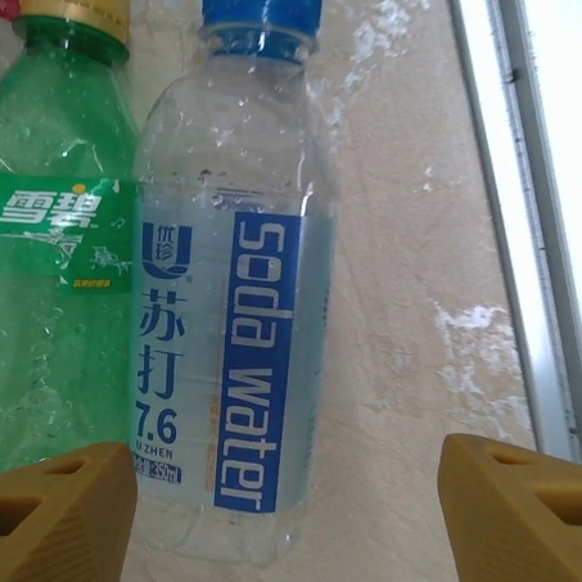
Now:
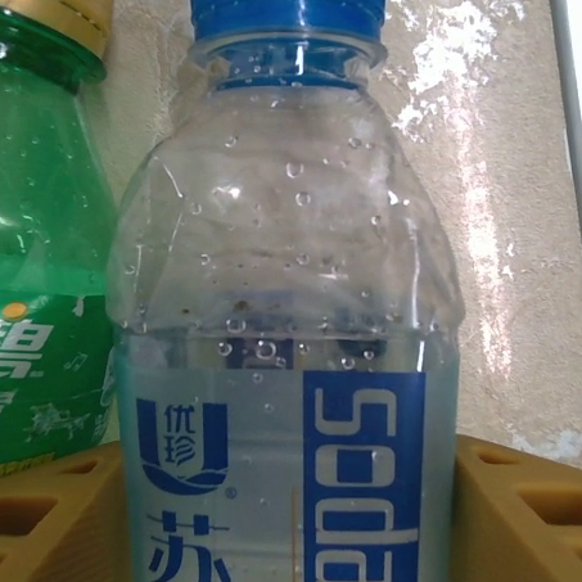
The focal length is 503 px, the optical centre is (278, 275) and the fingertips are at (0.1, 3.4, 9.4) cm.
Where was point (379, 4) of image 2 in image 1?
[316, 13]
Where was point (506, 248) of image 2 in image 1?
[425, 171]
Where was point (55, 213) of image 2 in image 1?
[101, 135]
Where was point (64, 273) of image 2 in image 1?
[107, 168]
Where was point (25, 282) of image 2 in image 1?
[84, 172]
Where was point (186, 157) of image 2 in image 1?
[186, 90]
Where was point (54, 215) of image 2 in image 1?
[101, 136]
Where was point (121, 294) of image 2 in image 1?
[140, 162]
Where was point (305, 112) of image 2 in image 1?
[255, 70]
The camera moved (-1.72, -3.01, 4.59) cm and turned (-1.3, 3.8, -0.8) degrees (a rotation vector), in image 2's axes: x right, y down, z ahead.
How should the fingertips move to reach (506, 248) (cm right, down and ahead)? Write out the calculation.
Match in image 1: (425, 171)
Lens distortion: small
Corrected for the turn = (425, 171) rotated by (1.3, -3.8, 0.8) degrees = (392, 163)
Parallax in x = 392 - 506 = -114 px
Pixels from centre = 392 - 278 = 114 px
Depth = (focal length * move right - pixels from centre * move ahead) / parallax = (503 * (-1.72) - 114 * 4.59) / (-114) = (-865.16 - 523.26) / (-114) = -1388.42 / (-114) = 12.2 cm
Right of the camera = (x - centre x) * depth / focal length = (506 - 278) * 12.2 / 503 = 5.5 cm
Down from the camera = (y - centre y) * depth / focal length = (248 - 275) * 12.2 / 503 = -0.7 cm
Offset = (right, down, depth) - fingertips = (5.5, -0.7, 12.2) - (0.1, 3.4, 9.4) = (5.4, -4.1, 2.8) cm
Would the fingertips close on that exact spot? no
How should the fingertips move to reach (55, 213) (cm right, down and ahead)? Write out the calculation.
Match in image 1: (101, 135)
Lens distortion: small
Corrected for the turn = (101, 135) rotated by (1.3, -3.8, 0.8) degrees = (63, 116)
Parallax in y = 116 - 213 = -97 px
Pixels from centre = 116 - 275 = -159 px
Depth = (focal length * move down - pixels from centre * move ahead) / parallax = (503 * (-3.01) - (-159) * 4.59) / (-97) = (-1514.03 - (-729.81)) / (-97) = -784.22 / (-97) = 8.1 cm
Right of the camera = (x - centre x) * depth / focal length = (55 - 278) * 8.1 / 503 = -3.6 cm
Down from the camera = (y - centre y) * depth / focal length = (213 - 275) * 8.1 / 503 = -1.0 cm
Offset = (right, down, depth) - fingertips = (-3.6, -1.0, 8.1) - (0.1, 3.4, 9.4) = (-3.7, -4.4, -1.3) cm
Would the fingertips close on that exact spot? no
